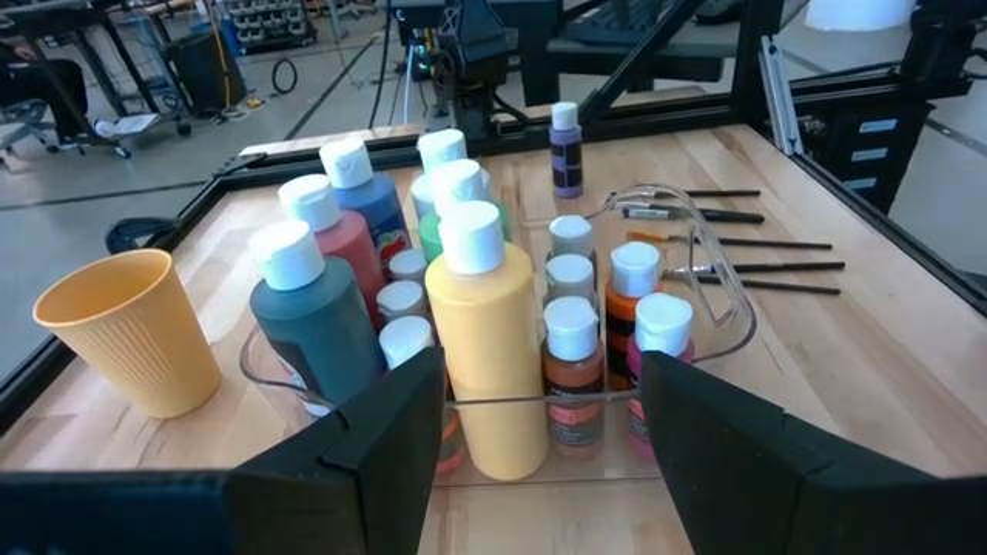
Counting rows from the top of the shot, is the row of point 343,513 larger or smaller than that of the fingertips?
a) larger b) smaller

a) larger

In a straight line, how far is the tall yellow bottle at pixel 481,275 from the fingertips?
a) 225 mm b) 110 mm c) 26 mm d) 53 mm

b) 110 mm

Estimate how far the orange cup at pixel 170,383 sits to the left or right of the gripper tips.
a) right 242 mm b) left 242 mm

b) left 242 mm

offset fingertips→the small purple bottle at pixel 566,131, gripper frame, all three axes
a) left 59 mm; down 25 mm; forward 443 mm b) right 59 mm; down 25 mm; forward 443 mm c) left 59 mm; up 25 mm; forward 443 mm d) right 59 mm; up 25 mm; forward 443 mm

d) right 59 mm; up 25 mm; forward 443 mm

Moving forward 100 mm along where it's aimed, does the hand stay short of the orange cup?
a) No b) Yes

b) Yes

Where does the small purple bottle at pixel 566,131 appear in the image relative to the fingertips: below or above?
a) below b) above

b) above

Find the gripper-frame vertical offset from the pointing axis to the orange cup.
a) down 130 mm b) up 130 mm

a) down 130 mm

